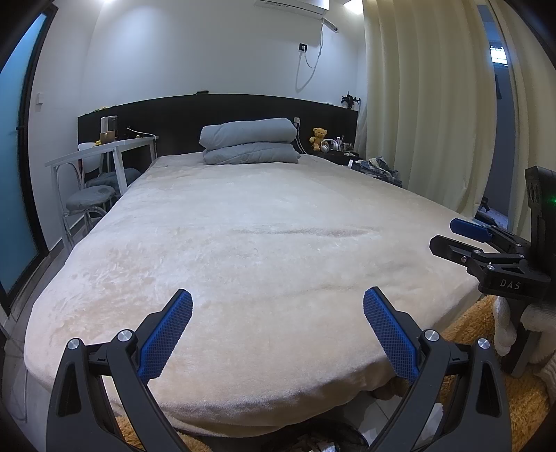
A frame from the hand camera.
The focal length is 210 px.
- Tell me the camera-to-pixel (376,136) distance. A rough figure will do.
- 72 inches
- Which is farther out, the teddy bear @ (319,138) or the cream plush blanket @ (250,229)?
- the teddy bear
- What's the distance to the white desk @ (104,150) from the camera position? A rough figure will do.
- 30 inches
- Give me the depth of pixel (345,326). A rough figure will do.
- 11 inches
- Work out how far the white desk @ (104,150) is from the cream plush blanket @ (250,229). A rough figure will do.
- 38 inches
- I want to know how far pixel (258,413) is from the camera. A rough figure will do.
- 7 inches
